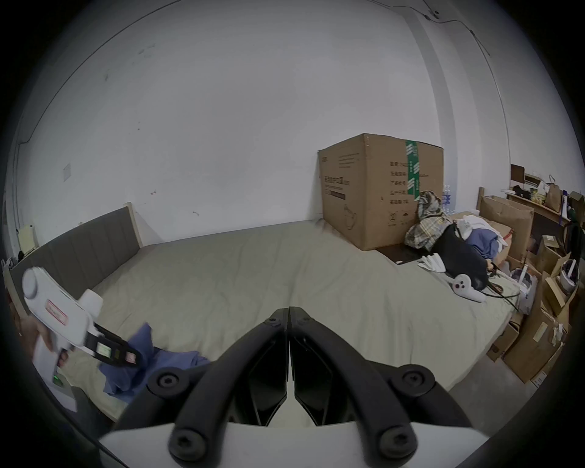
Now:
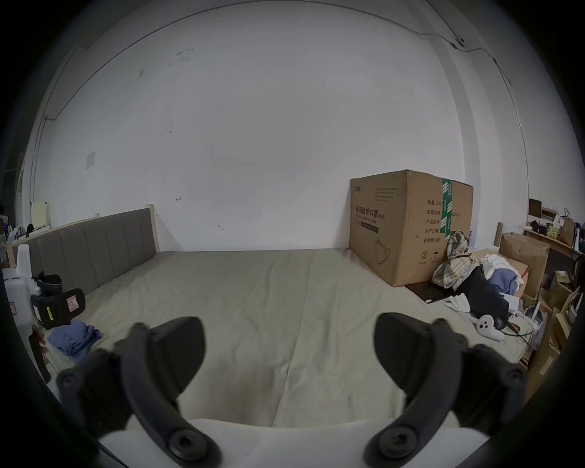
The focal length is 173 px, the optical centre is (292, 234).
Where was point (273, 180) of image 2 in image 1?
[240, 160]
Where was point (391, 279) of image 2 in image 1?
[360, 243]
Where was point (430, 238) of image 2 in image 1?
[397, 200]
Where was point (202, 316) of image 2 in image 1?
[178, 298]
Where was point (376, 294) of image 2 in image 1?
[345, 258]
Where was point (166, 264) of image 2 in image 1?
[149, 256]
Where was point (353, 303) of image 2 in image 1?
[319, 269]
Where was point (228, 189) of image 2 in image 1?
[198, 175]
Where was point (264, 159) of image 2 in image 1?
[229, 142]
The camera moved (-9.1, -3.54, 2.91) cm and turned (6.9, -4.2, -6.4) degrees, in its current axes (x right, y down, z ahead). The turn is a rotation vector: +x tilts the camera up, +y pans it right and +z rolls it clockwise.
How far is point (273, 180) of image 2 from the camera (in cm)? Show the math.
In image 1: (240, 160)
Lens distortion: too large to triangulate
Depth by eye ≈ 111.3 cm
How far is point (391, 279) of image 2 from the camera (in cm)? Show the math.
In image 1: (360, 243)
Lens distortion: too large to triangulate
Depth by eye ≈ 67.4 cm
